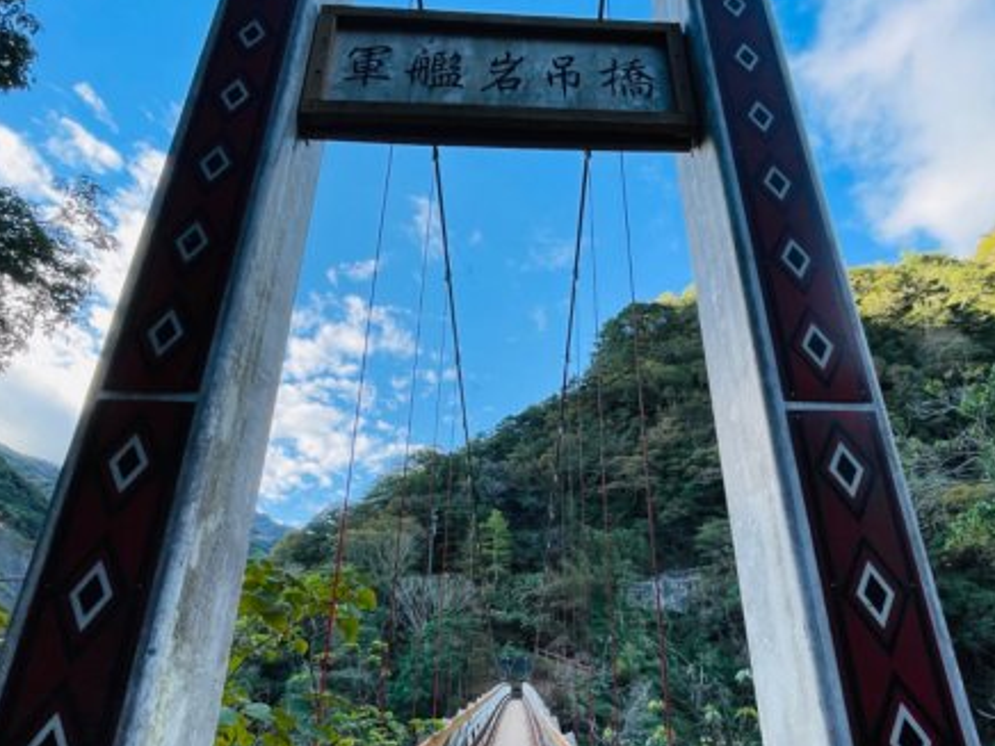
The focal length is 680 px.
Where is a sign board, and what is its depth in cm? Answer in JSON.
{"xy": [496, 80], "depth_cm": 251.8}
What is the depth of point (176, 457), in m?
1.829
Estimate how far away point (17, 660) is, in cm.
162.7
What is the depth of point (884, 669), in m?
1.679
